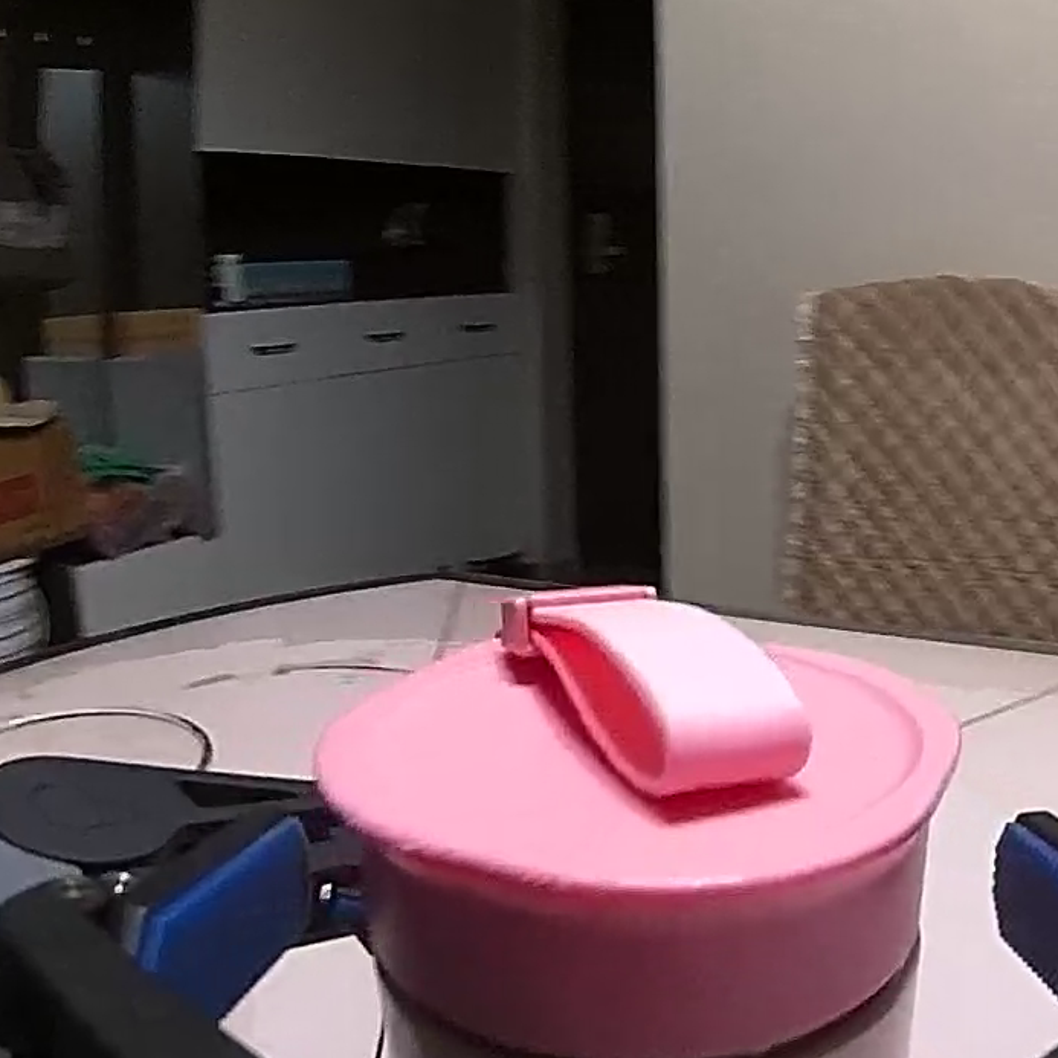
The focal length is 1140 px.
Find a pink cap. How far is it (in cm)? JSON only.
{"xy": [648, 834], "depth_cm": 13.2}
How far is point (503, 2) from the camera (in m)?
2.917
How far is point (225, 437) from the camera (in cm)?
231.9
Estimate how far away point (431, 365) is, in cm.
289.1
